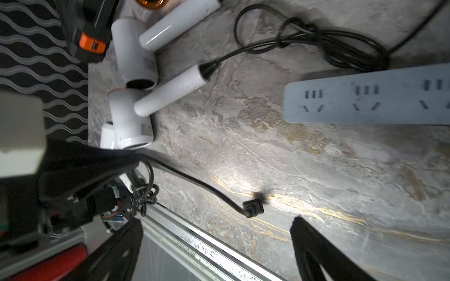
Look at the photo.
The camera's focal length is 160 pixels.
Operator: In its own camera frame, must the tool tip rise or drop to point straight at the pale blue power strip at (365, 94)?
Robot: up
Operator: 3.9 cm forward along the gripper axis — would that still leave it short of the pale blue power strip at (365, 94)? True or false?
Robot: true
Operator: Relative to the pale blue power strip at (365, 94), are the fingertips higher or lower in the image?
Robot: lower
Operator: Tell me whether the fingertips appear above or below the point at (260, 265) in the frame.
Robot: above
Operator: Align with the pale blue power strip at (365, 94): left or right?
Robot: right
